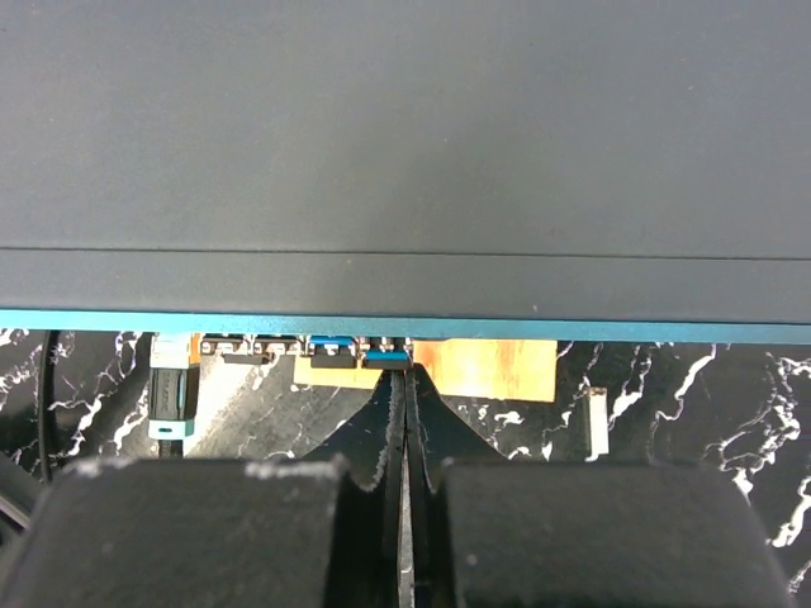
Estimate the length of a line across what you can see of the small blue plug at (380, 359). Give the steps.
Physical span ≈ 1.2 cm
Edge pixels: (363, 359), (409, 359)
Apparent span = 409 - 363 = 46 px
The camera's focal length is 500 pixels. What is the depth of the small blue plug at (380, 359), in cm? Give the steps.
Distance from the camera = focal length × physical span / apparent span = 500 × 1.2 / 46 = 13.0 cm
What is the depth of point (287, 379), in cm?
43.4
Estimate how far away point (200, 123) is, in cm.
12.6
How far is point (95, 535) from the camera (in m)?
0.031
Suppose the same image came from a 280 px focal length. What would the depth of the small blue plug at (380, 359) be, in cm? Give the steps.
Distance from the camera = focal length × physical span / apparent span = 280 × 1.2 / 46 = 7.3 cm
